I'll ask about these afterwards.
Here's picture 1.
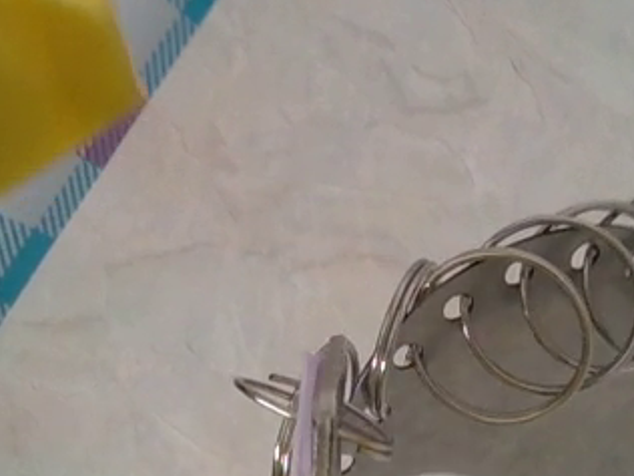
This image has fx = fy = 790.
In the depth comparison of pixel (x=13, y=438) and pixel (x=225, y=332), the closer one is pixel (x=225, y=332).
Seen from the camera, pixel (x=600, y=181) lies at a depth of 0.43 m.
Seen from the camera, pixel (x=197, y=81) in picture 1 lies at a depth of 0.69 m.
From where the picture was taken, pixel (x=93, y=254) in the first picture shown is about 0.69 m away.
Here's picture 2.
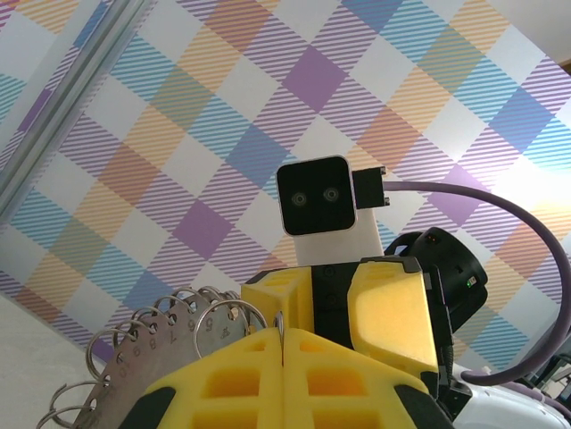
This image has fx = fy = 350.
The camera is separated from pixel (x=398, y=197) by 0.67 m.
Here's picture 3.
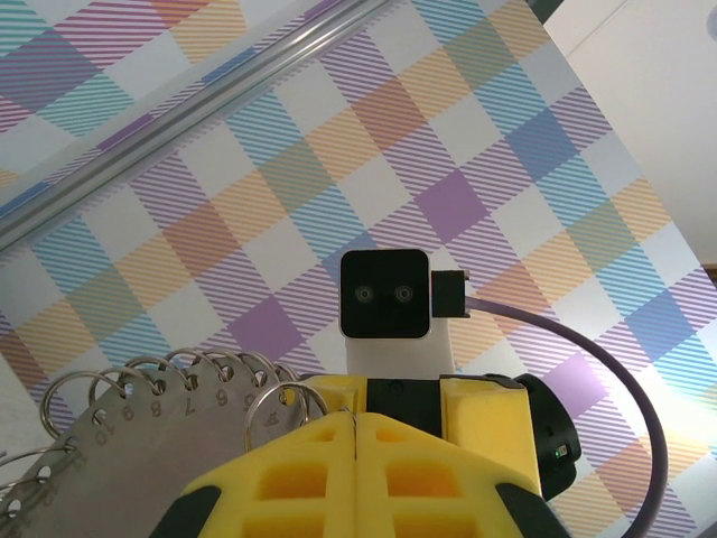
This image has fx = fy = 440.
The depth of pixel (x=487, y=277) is 0.70 m.
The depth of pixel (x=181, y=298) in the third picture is 0.68 m.
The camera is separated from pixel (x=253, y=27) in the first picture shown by 0.67 m.
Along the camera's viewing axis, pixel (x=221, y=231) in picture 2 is 0.68 m out.
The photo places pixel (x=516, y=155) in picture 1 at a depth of 0.47 m.
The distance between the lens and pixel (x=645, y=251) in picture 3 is 0.71 m.
